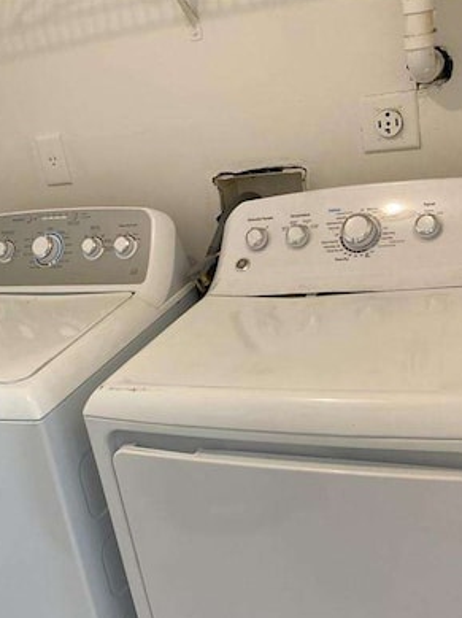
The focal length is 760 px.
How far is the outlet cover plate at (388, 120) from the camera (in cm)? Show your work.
Edge pixels: (391, 92), (391, 151)
Actual size ≈ 10.8 cm
Apparent size = 151 - 92 = 59 px
Distance from the camera = focal length · actual size / apparent size = 760 · 10.8 / 59 = 139.1 cm
